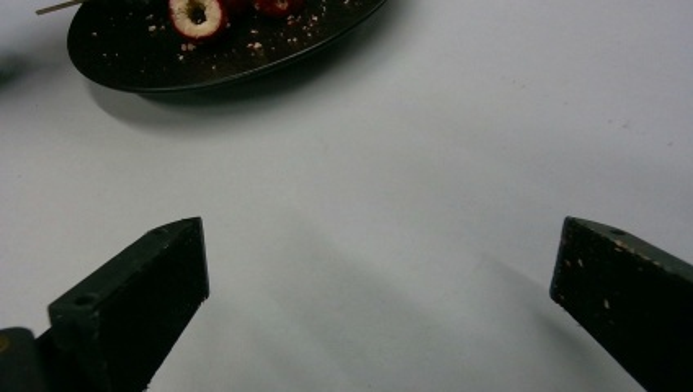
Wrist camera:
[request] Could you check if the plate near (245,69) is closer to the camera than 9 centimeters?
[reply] no
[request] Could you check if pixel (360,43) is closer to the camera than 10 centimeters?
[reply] no
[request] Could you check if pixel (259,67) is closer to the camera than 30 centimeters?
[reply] yes
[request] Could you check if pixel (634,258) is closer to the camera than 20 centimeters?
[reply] yes
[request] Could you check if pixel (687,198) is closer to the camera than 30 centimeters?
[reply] yes
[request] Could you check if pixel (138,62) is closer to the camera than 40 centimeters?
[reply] yes
